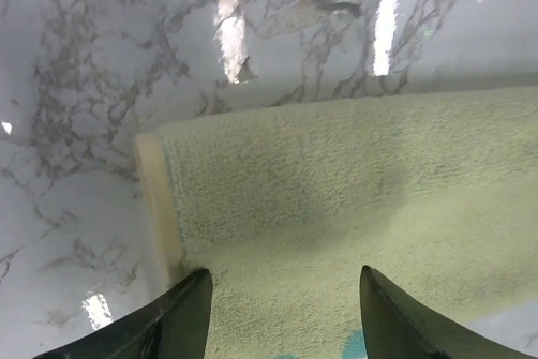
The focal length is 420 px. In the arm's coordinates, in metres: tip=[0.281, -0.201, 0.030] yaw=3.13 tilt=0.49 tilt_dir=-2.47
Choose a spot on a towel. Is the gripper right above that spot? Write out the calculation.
Towel: at (464, 193)
Spot straight below the gripper: (273, 264)
Gap right in the image ≈ 0.084 m
Gap up in the image ≈ 0.014 m
Image right, in the arm's axes = (cos(yaw), sin(yaw)) = (cos(3.13), sin(3.13)) = (-1.000, 0.012)
Image up, in the arm's axes = (-sin(yaw), cos(yaw)) = (-0.012, -1.000)
Move = gap right · image right + gap up · image up = 0.084 · (-1.000, 0.012) + 0.014 · (-0.012, -1.000) = (-0.084, -0.013) m
New position = tip + move = (0.281, -0.201) + (-0.084, -0.013) = (0.197, -0.214) m
Distance to move = √((-0.084)² + (-0.013)²) = 0.085 m
Lined up (within 0.02 m)? 0.085 ≥ 0.02, so no
